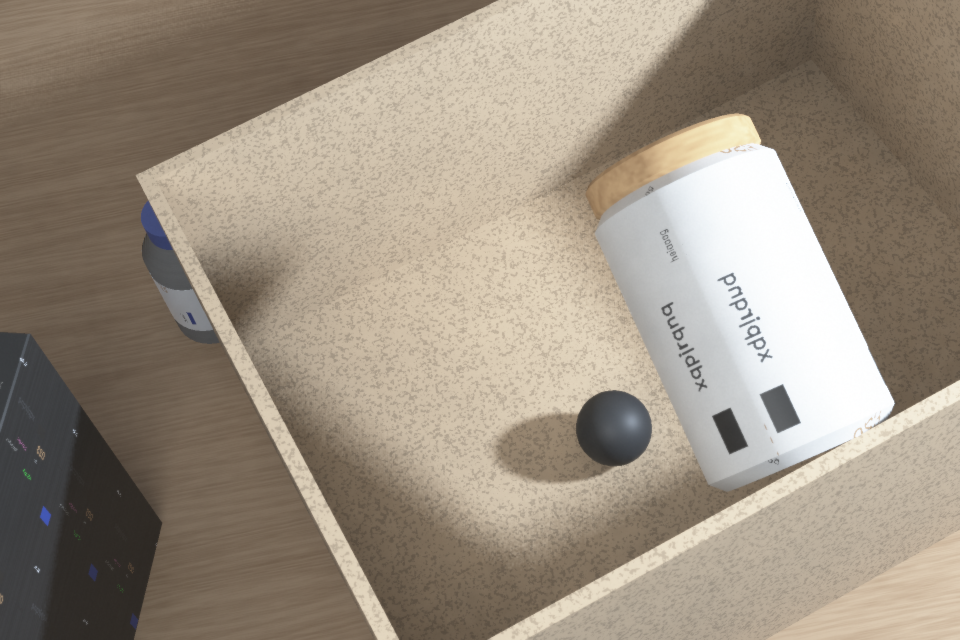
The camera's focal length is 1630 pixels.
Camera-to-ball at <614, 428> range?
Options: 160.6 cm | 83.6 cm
83.6 cm

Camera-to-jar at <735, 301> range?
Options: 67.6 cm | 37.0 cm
67.6 cm

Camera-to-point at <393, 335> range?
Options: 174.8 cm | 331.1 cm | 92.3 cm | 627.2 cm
92.3 cm

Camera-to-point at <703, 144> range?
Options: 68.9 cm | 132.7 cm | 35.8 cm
68.9 cm

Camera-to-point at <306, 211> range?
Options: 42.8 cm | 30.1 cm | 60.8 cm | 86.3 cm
86.3 cm

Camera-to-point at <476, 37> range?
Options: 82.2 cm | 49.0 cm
82.2 cm

